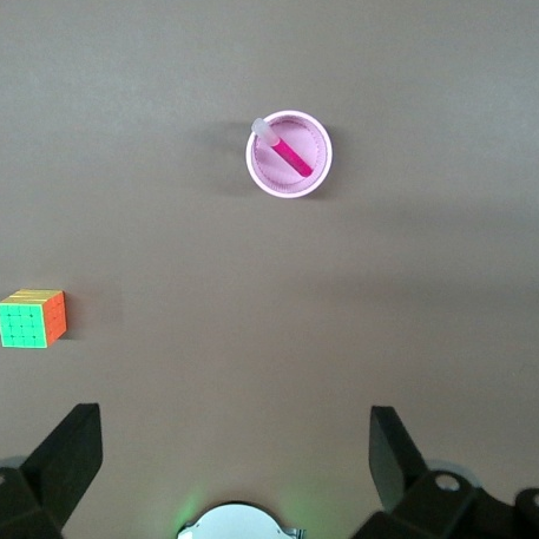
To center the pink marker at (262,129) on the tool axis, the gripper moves 0.8 centimetres right and 16.8 centimetres up.
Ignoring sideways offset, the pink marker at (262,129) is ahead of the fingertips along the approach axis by 31.1 centimetres.
